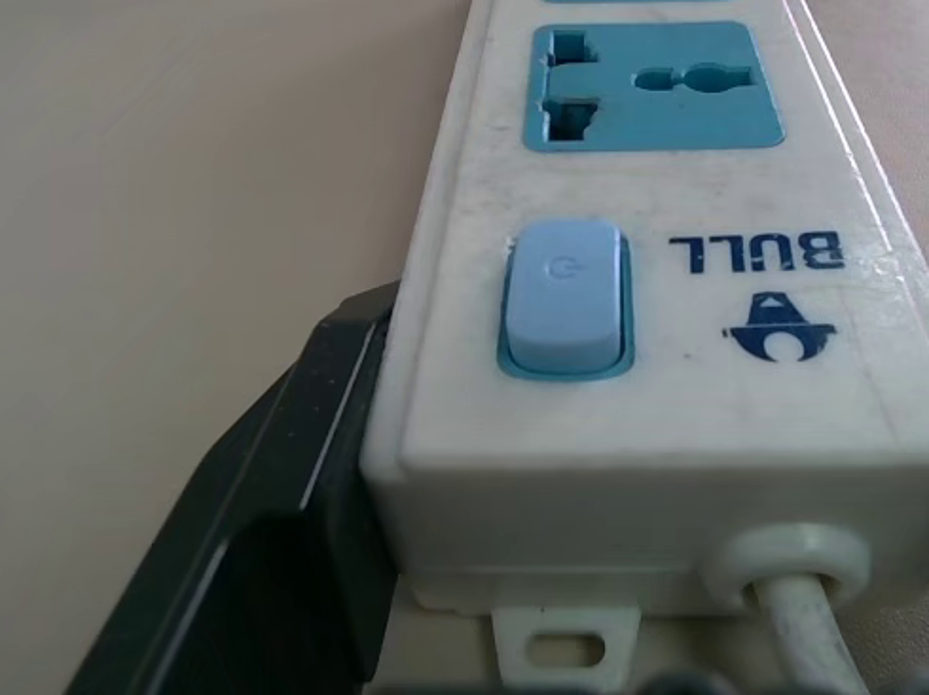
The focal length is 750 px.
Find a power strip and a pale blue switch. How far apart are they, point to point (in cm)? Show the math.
Power strip: at (679, 383), depth ≈ 6.7 cm
Pale blue switch: at (565, 269), depth ≈ 7.3 cm
Difference across the image ≈ 1.4 cm
Depth difference = 7.3 − 6.7 = 0.6 cm
Distance = √(difference across the image² + depth difference²) = √(1.4² + 0.6²) = 1.5 cm
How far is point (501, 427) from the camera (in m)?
0.064
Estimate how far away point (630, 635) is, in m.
0.080
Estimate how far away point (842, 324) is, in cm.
7.1
